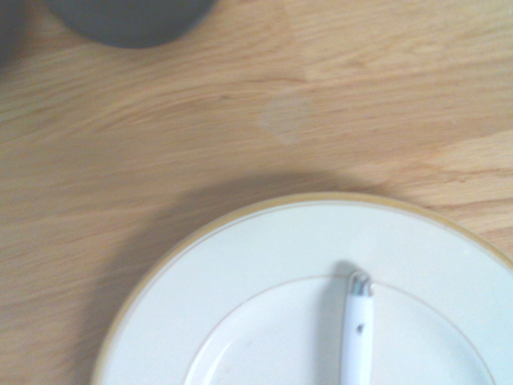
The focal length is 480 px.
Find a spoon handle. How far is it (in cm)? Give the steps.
Position in the image: (356, 321)
Edge pixels: (342, 327), (372, 329)
Size in the image = √((372 − 342)² + (329 − 327)²) = 30 px
Physical size ≈ 1.5 cm
Depth = focal length × physical size ÷ size in the image = 480 × 1.5 ÷ 30 = 24.0 cm
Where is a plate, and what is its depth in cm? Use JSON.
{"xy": [240, 272], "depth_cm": 24.4}
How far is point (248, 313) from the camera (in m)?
0.250
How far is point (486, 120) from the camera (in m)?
0.257
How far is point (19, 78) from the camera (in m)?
0.270
